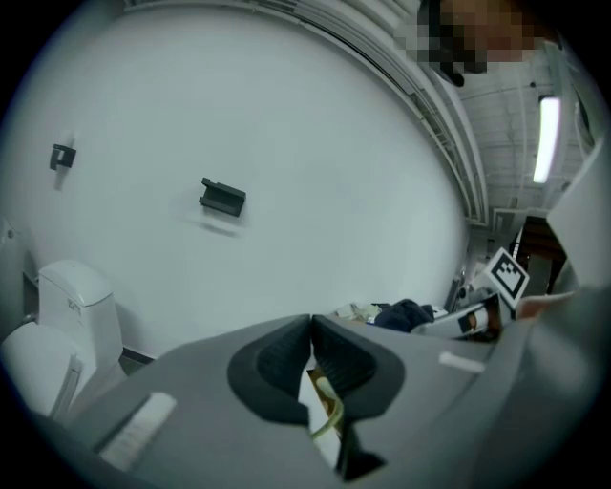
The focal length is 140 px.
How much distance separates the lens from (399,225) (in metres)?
0.99

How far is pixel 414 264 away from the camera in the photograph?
1.18 meters

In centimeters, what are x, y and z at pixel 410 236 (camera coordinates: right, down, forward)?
(88.0, -6.6, 107.8)

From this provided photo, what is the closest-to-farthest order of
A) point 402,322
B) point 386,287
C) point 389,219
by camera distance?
point 402,322, point 389,219, point 386,287

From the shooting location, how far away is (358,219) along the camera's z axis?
827 mm

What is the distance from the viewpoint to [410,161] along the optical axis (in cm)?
96.8

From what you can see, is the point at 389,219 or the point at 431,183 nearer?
the point at 389,219

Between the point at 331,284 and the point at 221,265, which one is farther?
the point at 331,284

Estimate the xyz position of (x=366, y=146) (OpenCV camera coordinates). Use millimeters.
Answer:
(367, -617, 771)

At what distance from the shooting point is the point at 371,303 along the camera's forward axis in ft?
3.32

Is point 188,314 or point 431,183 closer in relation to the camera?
point 188,314

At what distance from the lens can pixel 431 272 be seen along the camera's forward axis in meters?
1.39

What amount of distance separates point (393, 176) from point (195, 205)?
1211 millimetres

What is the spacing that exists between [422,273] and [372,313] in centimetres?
93.0

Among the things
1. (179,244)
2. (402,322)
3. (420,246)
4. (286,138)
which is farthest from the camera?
(420,246)

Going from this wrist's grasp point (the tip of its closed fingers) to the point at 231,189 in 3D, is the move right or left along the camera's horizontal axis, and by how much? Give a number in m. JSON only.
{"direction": "left", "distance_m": 0.291}

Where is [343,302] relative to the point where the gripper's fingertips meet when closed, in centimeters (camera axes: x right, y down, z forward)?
(22.3, 32.8, 78.1)

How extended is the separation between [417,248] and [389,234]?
49.9cm

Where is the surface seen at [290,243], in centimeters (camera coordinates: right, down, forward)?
(-8.4, -0.5, 69.4)

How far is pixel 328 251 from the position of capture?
78.4cm

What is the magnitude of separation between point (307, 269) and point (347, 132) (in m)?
0.83

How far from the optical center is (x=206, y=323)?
58.5cm

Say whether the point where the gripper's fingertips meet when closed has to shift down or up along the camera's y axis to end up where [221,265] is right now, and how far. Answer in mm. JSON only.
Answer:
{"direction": "down", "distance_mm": 40}

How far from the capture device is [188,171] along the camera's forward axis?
465 millimetres

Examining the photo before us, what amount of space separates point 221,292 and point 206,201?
1.352 feet

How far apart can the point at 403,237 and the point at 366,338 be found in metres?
1.22

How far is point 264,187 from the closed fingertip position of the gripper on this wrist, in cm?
61.5
